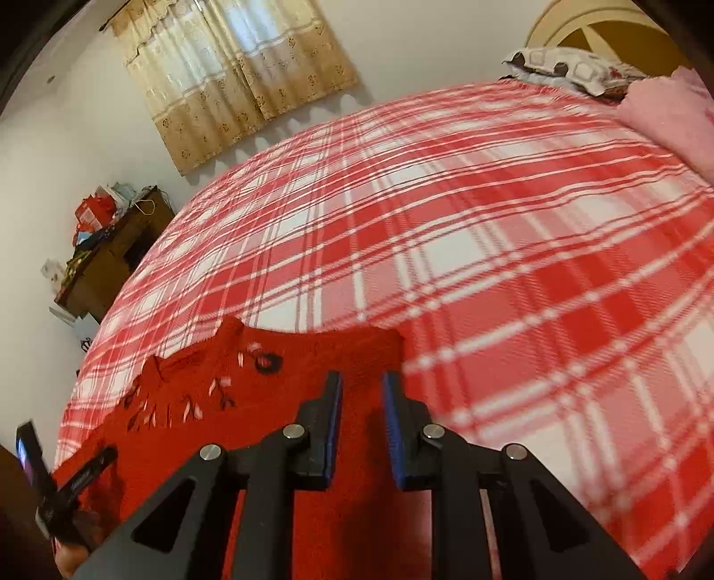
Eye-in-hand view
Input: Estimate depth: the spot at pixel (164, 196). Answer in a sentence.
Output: Along the camera's viewing axis, the spot at pixel (164, 196) is 1.749 m out.
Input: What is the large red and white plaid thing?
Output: A bedsheet or bed cover.
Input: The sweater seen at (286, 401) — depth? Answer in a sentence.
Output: In this image, the depth of the sweater seen at (286, 401) is roughly 0.171 m.
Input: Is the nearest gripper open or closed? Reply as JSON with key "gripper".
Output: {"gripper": "open"}
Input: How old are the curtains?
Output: Can't tell from the photo.
